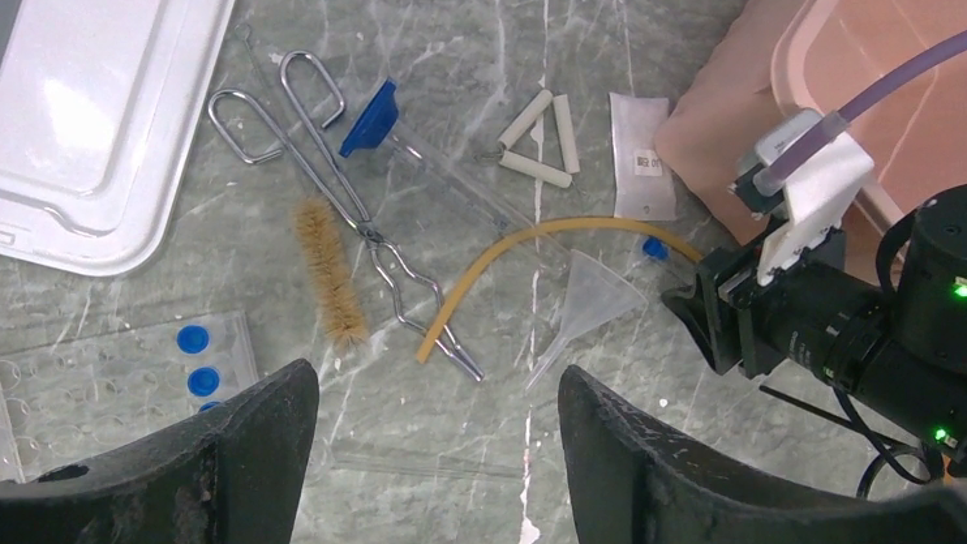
Suppose a robot drags the brown brush at (330, 268) a little to the right. Relative to the image, is that away from the centre or toward the centre?
=> toward the centre
Starting from the middle of the photo, should the arm slide right or left to touch the brown brush at (330, 268)?
=> left
